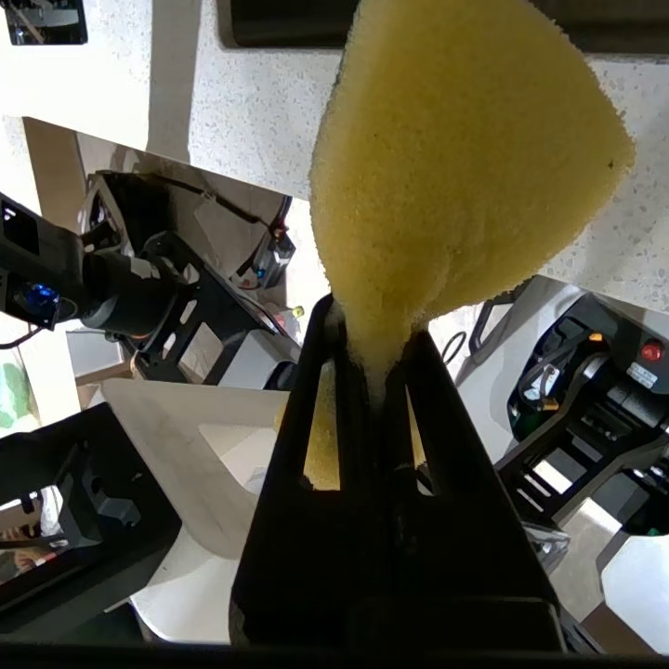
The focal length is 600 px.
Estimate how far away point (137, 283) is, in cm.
60.4
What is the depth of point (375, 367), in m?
0.101
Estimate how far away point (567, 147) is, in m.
0.096
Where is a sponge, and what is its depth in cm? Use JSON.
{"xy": [453, 159], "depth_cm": 9.5}
